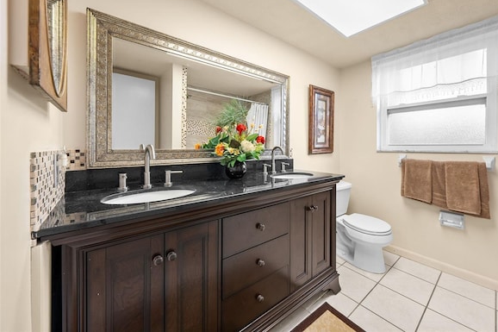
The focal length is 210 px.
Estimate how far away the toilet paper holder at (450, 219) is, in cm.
199.6
